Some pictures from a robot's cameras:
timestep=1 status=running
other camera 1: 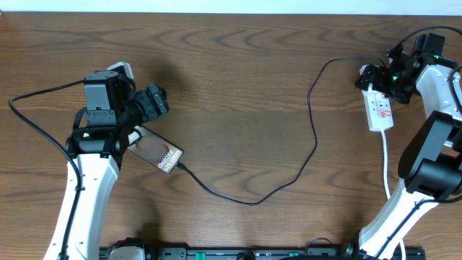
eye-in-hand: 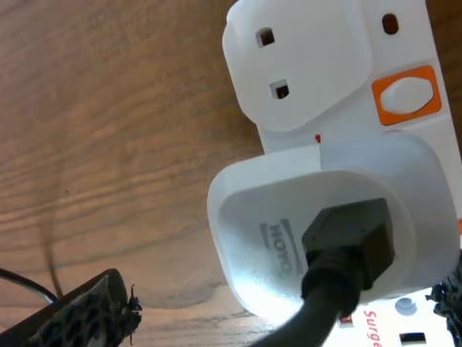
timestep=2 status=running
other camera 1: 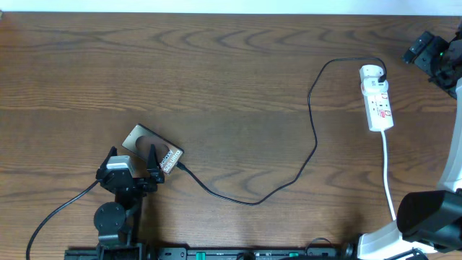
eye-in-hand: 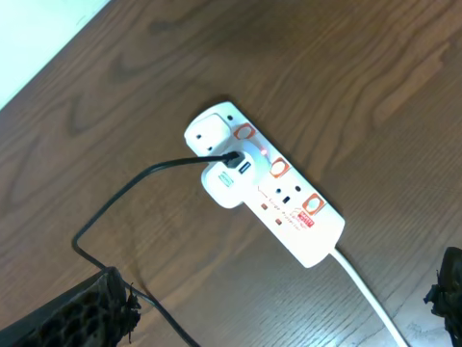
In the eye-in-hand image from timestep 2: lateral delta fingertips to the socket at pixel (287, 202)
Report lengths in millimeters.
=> right by 16 millimetres
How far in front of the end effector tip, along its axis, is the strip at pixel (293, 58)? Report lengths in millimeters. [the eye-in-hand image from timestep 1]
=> roughly 39 millimetres
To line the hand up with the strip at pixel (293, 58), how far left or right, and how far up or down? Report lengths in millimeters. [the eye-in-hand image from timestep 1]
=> right by 7 millimetres, up by 62 millimetres
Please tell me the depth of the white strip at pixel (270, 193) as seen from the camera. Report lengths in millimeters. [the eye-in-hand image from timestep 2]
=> roughly 339 millimetres
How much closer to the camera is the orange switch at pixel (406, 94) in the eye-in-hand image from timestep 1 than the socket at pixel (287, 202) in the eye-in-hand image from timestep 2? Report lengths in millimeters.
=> 235 millimetres
